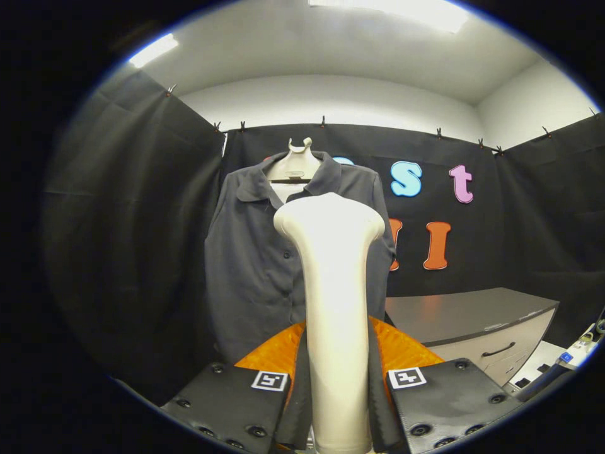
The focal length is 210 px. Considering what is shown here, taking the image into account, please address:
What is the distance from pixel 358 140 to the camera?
1.23m

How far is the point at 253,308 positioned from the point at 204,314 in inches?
32.51

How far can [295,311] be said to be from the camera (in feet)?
1.44

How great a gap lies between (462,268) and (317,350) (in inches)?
56.03

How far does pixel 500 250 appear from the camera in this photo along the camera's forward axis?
0.96 meters

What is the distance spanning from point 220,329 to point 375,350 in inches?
18.56

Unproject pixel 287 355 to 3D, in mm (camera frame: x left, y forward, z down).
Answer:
(12, 89, 77)

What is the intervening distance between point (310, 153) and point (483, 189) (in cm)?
136.2

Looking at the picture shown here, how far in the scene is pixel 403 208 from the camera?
44.69 inches

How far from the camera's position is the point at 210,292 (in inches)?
17.63

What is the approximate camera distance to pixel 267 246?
480 millimetres

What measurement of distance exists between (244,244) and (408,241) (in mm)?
998

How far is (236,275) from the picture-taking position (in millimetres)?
472

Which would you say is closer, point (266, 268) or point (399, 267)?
point (266, 268)

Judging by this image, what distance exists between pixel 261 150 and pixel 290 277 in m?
1.17

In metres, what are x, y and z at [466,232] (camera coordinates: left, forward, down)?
(-1.073, 1.051, 0.034)

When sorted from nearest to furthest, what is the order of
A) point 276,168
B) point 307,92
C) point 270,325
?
point 270,325, point 276,168, point 307,92

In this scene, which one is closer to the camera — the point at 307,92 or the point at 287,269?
the point at 287,269

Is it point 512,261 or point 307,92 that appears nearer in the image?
point 512,261

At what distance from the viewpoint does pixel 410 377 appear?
52mm

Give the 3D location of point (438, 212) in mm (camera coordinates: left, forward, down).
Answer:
(-852, 1098, -114)

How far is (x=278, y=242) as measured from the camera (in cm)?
47.6

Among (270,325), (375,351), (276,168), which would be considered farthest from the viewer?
(276,168)
